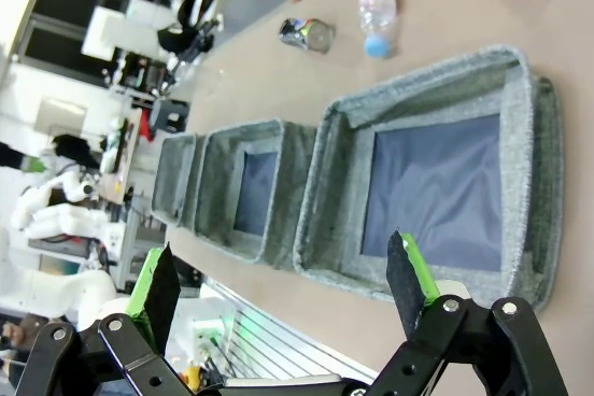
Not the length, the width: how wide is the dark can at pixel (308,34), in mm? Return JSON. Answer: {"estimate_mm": 49}
